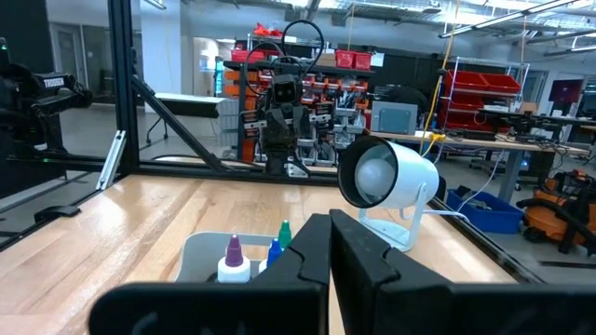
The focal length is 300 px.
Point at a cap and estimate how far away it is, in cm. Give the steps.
Location: (235, 260)
Opposite edges: (234, 234), (234, 266)
Size in pixels = 266 - 234 = 32 px
True size ~ 2.6 cm
Depth = focal length * true size / size in pixels = 300 * 2.6 / 32 = 24.4 cm
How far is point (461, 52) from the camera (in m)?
4.525
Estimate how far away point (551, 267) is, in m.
1.971
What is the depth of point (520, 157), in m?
2.571
